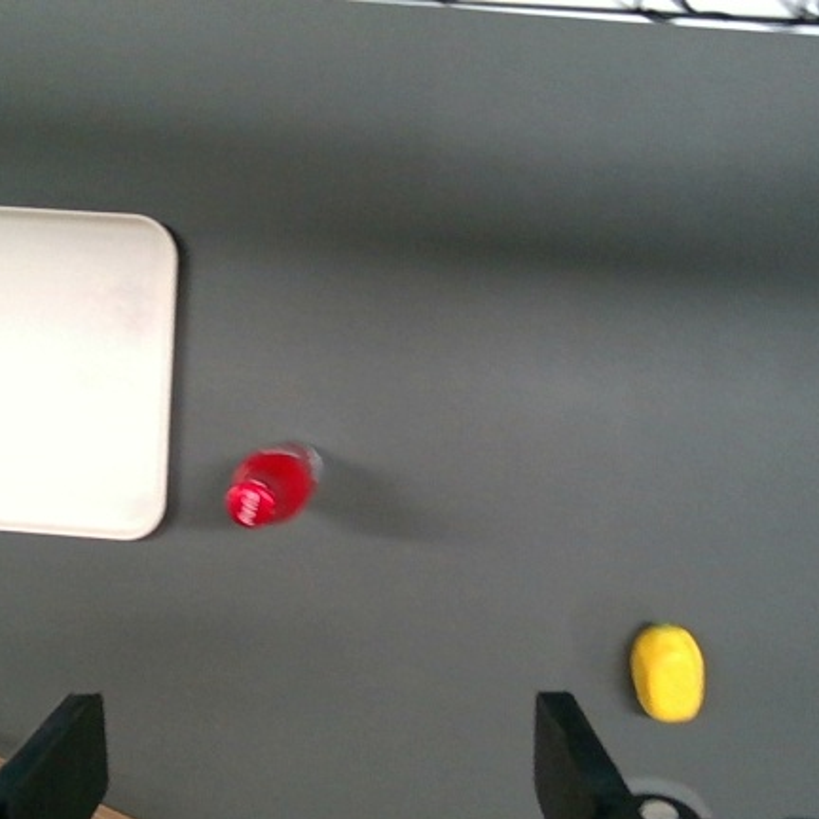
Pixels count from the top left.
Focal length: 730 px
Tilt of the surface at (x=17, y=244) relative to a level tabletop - 1°
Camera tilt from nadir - 4°
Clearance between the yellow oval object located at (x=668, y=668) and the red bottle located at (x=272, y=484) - 29.1 cm
